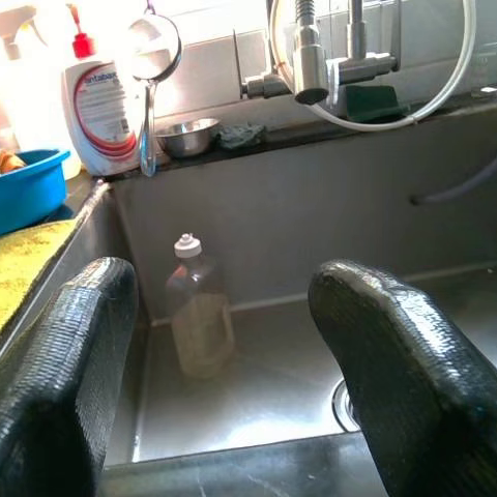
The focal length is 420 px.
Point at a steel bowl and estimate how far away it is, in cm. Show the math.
Pixel: (189, 139)
Endpoints: (160, 146), (217, 132)
Size in the image = √((217 − 160)² + (146 − 132)²) = 59 px
Actual size ≈ 7.1 cm
Distance from the camera = focal length × actual size ÷ size in the image = 420 × 7.1 ÷ 59 = 50.5 cm
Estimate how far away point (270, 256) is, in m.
0.57
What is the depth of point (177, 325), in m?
0.48
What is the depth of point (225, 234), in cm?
55.5
